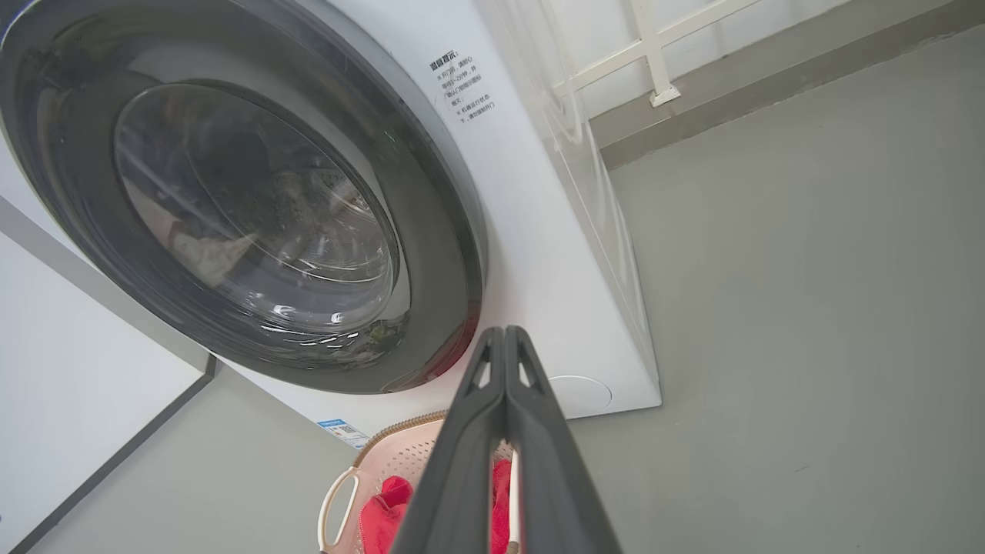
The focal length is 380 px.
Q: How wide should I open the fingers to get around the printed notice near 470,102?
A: 1.2 in.
